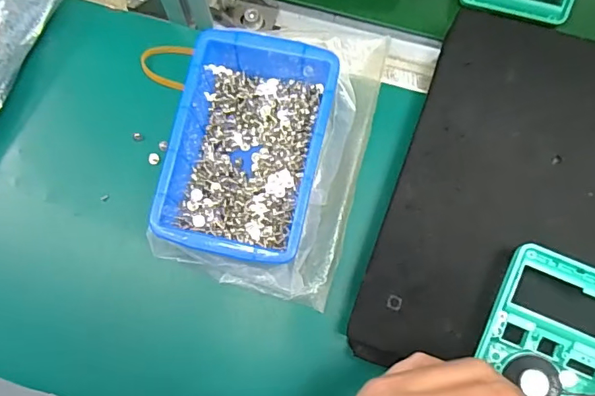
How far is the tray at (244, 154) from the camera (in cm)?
33.8
